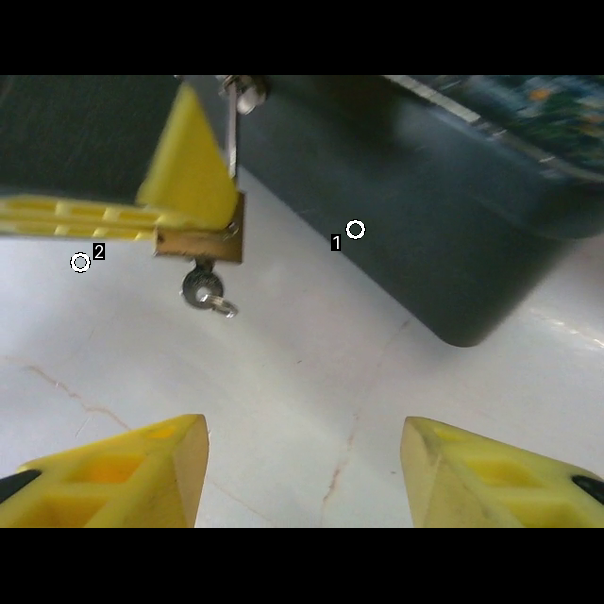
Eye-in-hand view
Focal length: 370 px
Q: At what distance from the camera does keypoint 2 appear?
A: roughly 0.220 m
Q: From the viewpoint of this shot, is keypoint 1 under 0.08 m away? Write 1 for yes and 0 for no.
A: 0
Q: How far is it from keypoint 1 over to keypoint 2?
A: roughly 0.168 m
